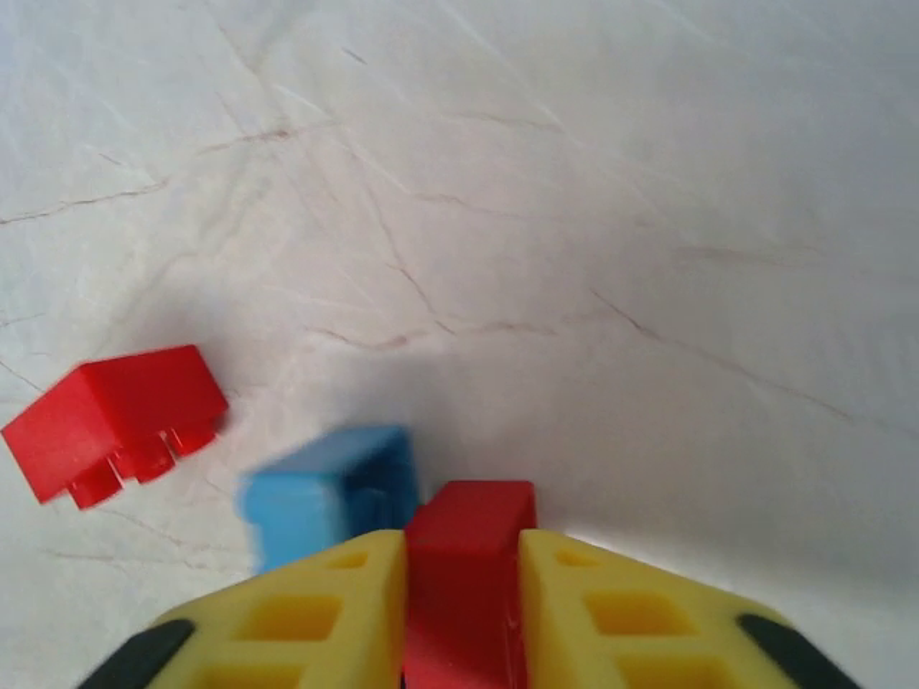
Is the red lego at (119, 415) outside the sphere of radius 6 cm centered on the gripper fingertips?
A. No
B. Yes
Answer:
B
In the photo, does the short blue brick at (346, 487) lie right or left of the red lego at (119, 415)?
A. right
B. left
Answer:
A
